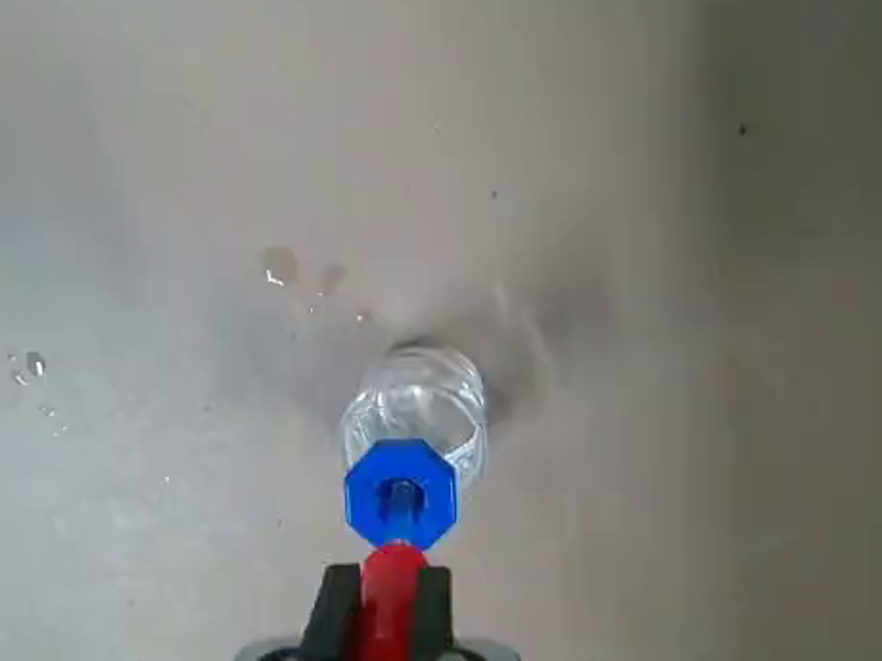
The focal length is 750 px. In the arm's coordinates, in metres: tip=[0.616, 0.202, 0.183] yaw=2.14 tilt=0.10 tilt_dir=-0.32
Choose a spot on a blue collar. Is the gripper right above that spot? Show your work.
Blue collar: pixel (399, 495)
Going straight down, the gripper lands at: (397, 577)
Error right in the image: about -0.007 m
Error up in the image: about -0.005 m (as if seen from straight overhead; perspective puts the point's pixel above the landing spot)
Image right, in the arm's axes = (cos(yaw), sin(yaw)) = (cos(2.14), sin(2.14)) = (-0.539, 0.842)
Image up, in the arm's axes = (-sin(yaw), cos(yaw)) = (-0.842, -0.539)
Move = error right * image right + error up * image up = -0.007 * (-0.539, 0.842) + (-0.005) * (-0.842, -0.539) = (0.008, -0.003) m
Target = tip + move = (0.616, 0.202) + (0.008, -0.003) = (0.624, 0.199) m
Length of the move = sqrt(0.008^2 + (-0.003)^2) = 0.009 m
Lined up (within 0.02 m)? 0.009 < 0.02, so yes
